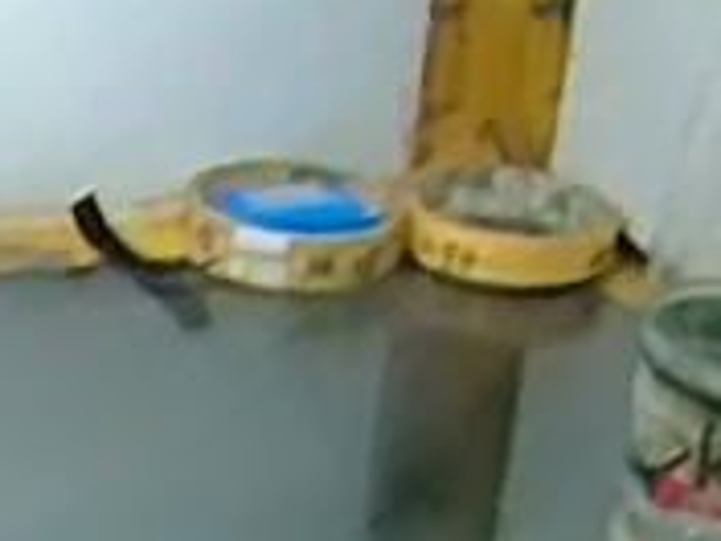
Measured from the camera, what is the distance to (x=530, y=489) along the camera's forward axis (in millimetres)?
1019

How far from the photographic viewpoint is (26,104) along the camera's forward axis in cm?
115.8

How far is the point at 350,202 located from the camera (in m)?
0.921

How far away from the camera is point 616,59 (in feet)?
3.228

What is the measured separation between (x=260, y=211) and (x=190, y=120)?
195 mm

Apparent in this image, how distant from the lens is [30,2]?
113.7 centimetres

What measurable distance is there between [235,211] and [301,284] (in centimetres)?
4.5

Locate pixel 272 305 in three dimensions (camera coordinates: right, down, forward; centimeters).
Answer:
(-3.3, 1.3, 88.7)

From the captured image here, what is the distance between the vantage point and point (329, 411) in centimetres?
97.6

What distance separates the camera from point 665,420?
55.3cm

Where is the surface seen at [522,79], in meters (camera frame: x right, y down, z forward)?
(0.069, -0.082, 1.013)

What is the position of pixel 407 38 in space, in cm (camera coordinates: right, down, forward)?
(2.0, -9.9, 100.2)

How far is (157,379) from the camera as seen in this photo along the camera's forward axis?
904 millimetres

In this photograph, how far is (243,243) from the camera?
88.6 centimetres
